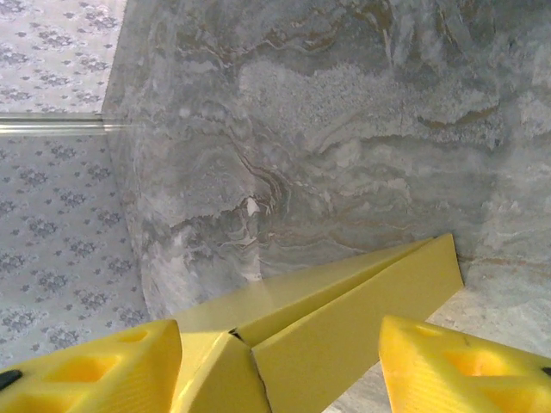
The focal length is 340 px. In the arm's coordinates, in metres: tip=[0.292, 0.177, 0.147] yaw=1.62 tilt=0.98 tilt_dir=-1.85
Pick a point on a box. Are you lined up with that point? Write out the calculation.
Box: at (345, 323)
Going straight down, the gripper lands at: (490, 248)
Error right in the image ≈ -0.014 m
Error up in the image ≈ -0.016 m
Image right, in the arm's axes = (cos(yaw), sin(yaw)) = (cos(1.62), sin(1.62)) = (-0.049, 0.999)
Image up, in the arm's axes = (-sin(yaw), cos(yaw)) = (-0.999, -0.049)
Move = error right · image right + error up · image up = -0.014 · (-0.049, 0.999) + (-0.016) · (-0.999, -0.049) = (0.017, -0.013) m
Goal = tip + move = (0.292, 0.177) + (0.017, -0.013) = (0.309, 0.164) m
Length of the move = √(0.017² + (-0.013)²) = 0.021 m
Lined up (within 0.02 m)? 0.021 ≥ 0.02, so no
